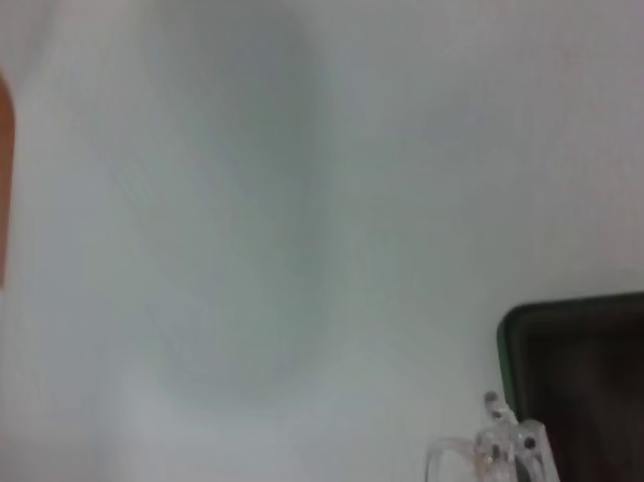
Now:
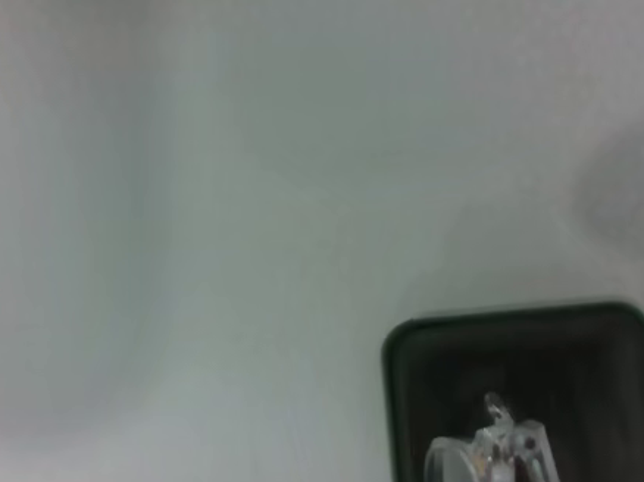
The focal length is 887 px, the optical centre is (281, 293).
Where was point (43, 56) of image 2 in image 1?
[232, 124]
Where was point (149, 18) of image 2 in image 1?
[308, 97]
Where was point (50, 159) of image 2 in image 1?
[238, 194]
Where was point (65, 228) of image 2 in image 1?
[249, 242]
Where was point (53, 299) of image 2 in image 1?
[240, 293]
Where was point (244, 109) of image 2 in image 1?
[378, 158]
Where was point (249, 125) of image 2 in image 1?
[381, 169]
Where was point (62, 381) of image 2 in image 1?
[248, 352]
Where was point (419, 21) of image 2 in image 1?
[503, 96]
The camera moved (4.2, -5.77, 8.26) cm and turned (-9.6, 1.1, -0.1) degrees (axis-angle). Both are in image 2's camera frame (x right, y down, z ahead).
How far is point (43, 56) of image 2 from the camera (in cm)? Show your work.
Match in image 1: (232, 124)
Lens distortion: small
Corrected for the turn = (232, 124) rotated by (9.6, -1.1, 0.1) degrees = (213, -37)
Parallax in x = 213 - 43 = 170 px
Pixels from centre = 213 - 281 = -68 px
Depth = (focal length * move right - pixels from centre * move ahead) / parallax = (887 * 4.2 - (-68) * 8.26) / 170 = (3725.4 - (-561.68)) / 170 = 4287.08 / 170 = 25.2 cm
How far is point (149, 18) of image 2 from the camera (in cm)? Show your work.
Match in image 1: (308, 97)
Lens distortion: small
Corrected for the turn = (308, 97) rotated by (9.6, -1.1, 0.1) degrees = (292, -66)
Parallax in x = 292 - 149 = 143 px
Pixels from centre = 292 - 281 = 11 px
Depth = (focal length * move right - pixels from centre * move ahead) / parallax = (887 * 4.2 - 11 * 8.26) / 143 = (3725.4 - 90.86) / 143 = 3634.54 / 143 = 25.4 cm
